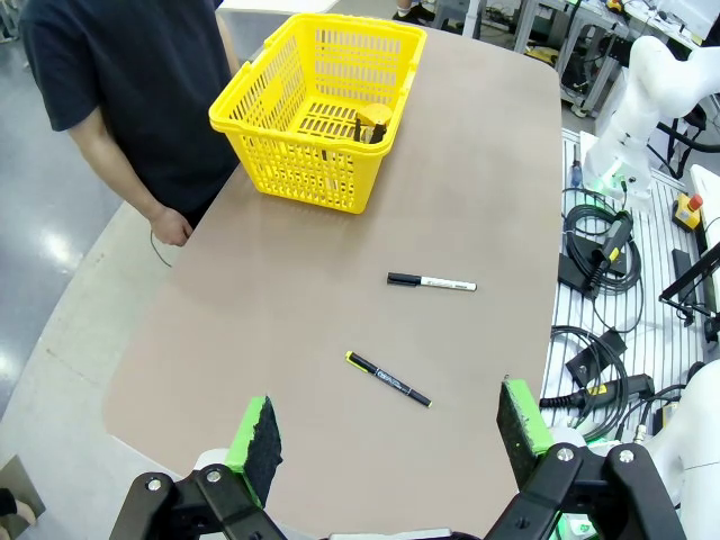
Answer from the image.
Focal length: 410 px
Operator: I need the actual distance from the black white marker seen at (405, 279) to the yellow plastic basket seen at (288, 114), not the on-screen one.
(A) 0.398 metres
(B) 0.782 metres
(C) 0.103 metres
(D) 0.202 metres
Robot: A
